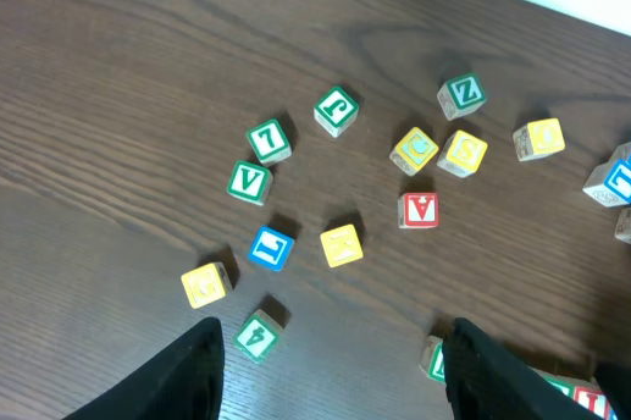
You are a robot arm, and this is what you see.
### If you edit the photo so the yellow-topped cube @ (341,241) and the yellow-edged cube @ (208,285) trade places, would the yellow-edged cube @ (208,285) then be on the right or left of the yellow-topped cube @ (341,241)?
right

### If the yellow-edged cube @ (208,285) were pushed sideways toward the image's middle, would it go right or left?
right

